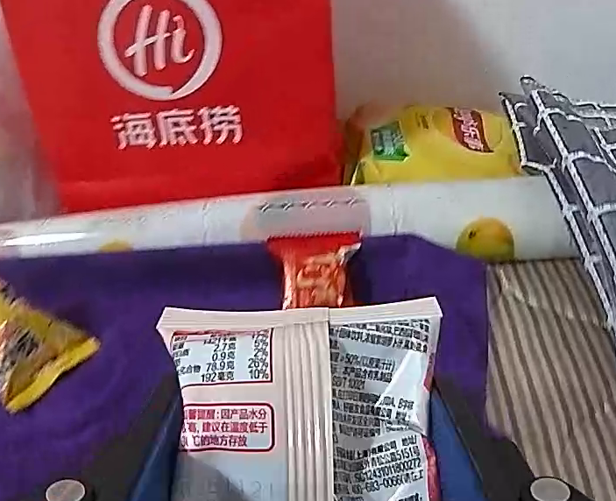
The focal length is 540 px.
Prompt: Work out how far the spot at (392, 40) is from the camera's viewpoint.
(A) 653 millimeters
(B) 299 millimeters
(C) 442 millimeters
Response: (C) 442 millimeters

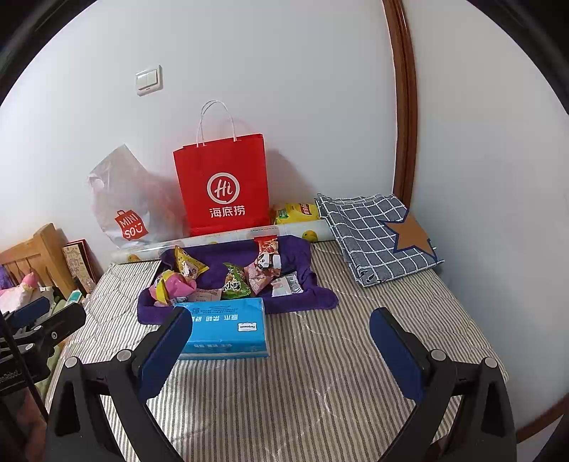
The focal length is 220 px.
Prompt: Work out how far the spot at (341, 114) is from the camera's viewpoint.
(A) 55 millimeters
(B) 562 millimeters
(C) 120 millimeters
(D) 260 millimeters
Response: (B) 562 millimeters

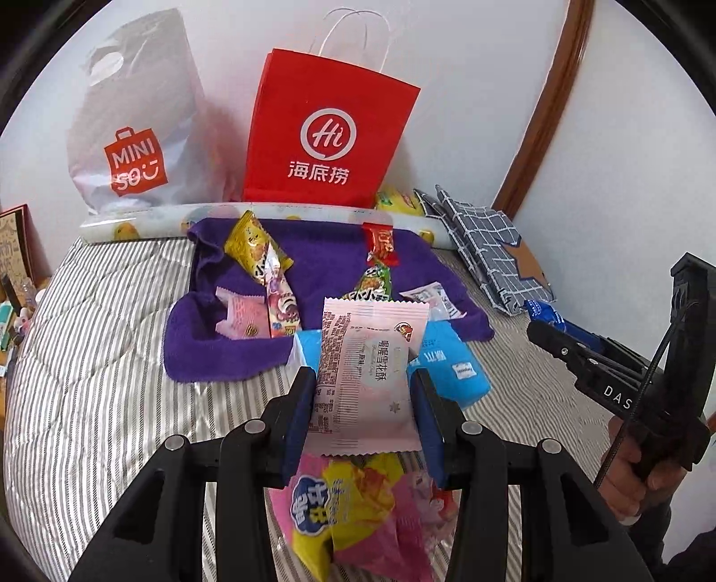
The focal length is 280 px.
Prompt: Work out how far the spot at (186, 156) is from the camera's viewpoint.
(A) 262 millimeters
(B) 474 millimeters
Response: (A) 262 millimeters

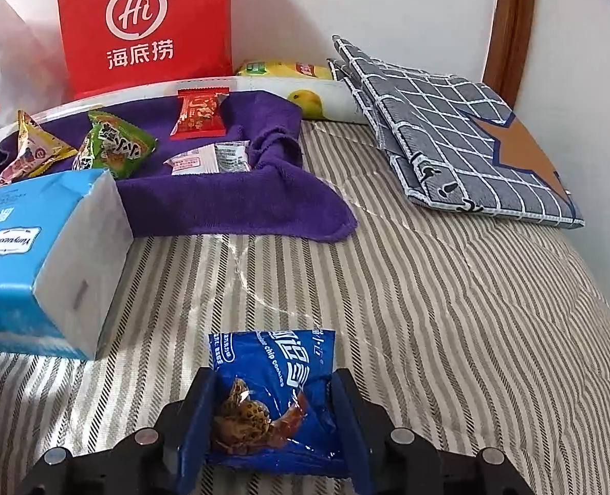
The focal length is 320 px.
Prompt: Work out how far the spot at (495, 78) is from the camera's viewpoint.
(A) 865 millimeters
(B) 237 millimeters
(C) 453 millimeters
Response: (C) 453 millimeters

